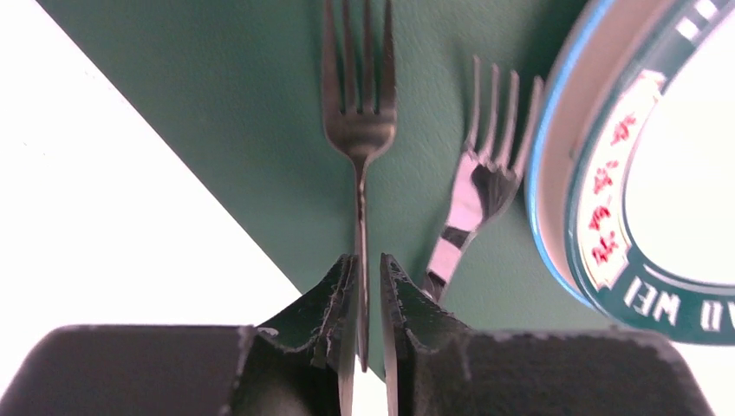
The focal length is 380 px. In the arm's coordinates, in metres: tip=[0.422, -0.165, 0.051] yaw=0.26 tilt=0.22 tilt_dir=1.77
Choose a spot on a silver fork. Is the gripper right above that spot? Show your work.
Silver fork: at (488, 178)
Where the gripper would land: (368, 218)
Gap right in the picture ~ 0.049 m
Gap up in the picture ~ 0.023 m
Picture right, in the arm's axes = (cos(yaw), sin(yaw)) = (cos(0.26), sin(0.26)) = (0.966, 0.257)
Picture up, in the arm's axes = (-sin(yaw), cos(yaw)) = (-0.257, 0.966)
Move = gap right * picture right + gap up * picture up = 0.049 * (0.966, 0.257) + 0.023 * (-0.257, 0.966) = (0.041, 0.035) m
Goal = tip + move = (0.422, -0.165) + (0.041, 0.035) = (0.463, -0.130) m
Distance to move = sqrt(0.041**2 + 0.035**2) = 0.054 m
Lined up (within 0.02 m)? 0.054 >= 0.02, so no
